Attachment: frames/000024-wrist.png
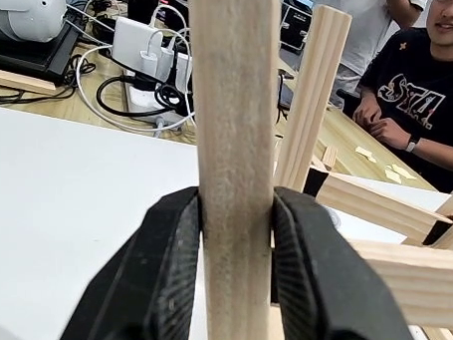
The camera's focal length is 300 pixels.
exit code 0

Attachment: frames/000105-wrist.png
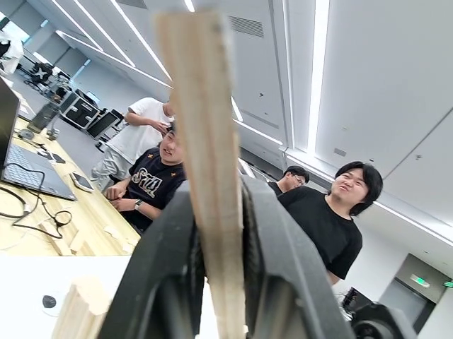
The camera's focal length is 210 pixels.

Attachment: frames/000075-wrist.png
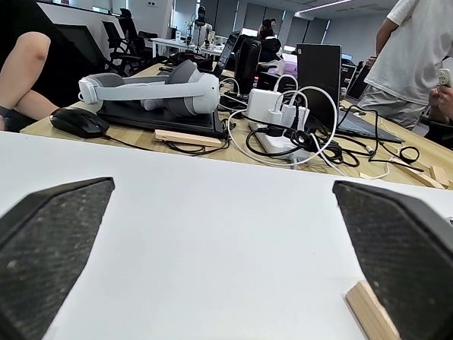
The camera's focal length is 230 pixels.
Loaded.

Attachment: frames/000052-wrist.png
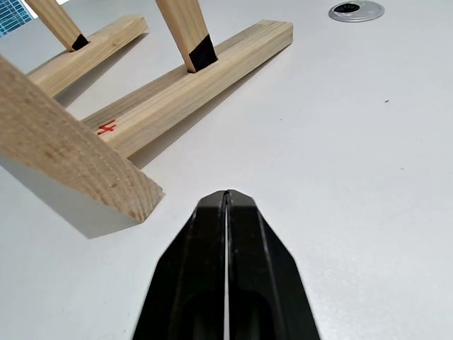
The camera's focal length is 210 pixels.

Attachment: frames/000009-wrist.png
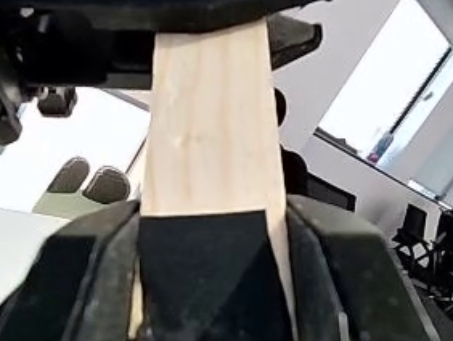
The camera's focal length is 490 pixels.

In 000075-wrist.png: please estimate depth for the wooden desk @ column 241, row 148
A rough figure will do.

around 51 centimetres

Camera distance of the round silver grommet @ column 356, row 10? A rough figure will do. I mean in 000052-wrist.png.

around 24 centimetres

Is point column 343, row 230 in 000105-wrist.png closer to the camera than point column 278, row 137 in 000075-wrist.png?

no

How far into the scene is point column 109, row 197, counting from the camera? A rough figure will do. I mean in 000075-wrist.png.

around 9 centimetres

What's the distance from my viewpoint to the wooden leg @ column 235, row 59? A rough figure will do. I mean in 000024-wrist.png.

around 8 centimetres

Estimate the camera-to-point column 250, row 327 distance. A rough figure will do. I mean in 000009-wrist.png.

around 9 centimetres

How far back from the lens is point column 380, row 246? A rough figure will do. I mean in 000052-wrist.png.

around 10 centimetres

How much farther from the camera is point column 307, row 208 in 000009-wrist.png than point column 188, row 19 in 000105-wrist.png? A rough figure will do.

5 centimetres

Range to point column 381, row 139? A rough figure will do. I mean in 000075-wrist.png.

around 76 centimetres

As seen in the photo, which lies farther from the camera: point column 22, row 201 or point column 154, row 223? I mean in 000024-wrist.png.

point column 22, row 201

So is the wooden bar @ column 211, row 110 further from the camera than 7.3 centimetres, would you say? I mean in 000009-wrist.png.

yes

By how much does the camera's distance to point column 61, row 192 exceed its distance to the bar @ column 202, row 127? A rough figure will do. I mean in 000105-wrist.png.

around 72 centimetres

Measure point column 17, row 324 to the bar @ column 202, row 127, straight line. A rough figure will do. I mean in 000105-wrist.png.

around 47 centimetres

